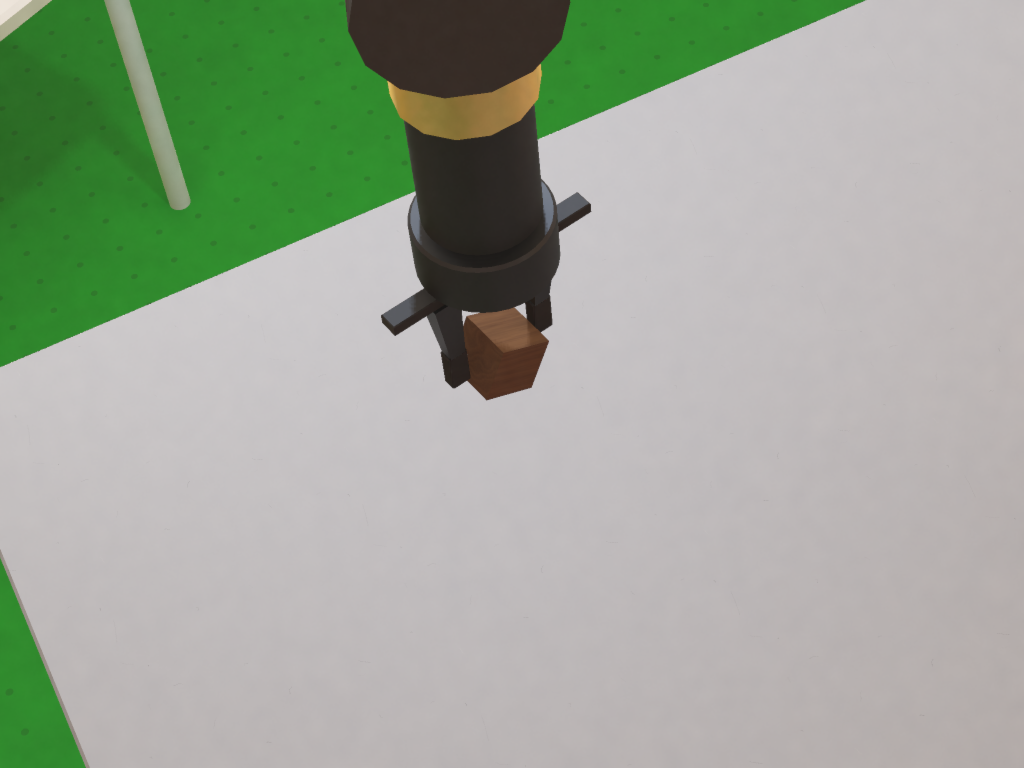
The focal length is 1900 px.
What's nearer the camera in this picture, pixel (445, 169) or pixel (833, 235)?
pixel (445, 169)
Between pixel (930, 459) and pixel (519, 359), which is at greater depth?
pixel (930, 459)
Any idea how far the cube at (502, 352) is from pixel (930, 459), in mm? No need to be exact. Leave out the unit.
373
